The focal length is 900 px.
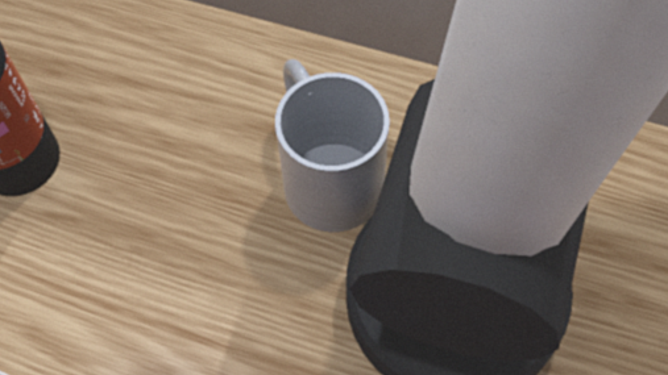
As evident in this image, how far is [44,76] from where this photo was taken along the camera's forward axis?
0.666 metres

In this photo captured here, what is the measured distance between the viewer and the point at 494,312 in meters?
0.424

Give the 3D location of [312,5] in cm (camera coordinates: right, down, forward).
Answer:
(-2.7, -23.1, 114.3)

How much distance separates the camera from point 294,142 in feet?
1.974

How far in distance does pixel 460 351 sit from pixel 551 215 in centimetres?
14.1

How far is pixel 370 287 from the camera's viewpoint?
1.460ft

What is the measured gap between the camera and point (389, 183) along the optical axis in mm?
457

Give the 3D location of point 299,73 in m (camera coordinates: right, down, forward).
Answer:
(-0.022, -0.073, 0.570)

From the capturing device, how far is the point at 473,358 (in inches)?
20.89

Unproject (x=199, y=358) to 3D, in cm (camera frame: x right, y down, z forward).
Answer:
(-8.5, 10.8, 56.8)

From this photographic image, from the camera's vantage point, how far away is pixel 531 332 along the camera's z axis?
432mm

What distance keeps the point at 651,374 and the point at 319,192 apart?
23.2 centimetres

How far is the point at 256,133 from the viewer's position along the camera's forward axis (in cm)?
64.1

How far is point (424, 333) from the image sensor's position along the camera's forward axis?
48.1cm
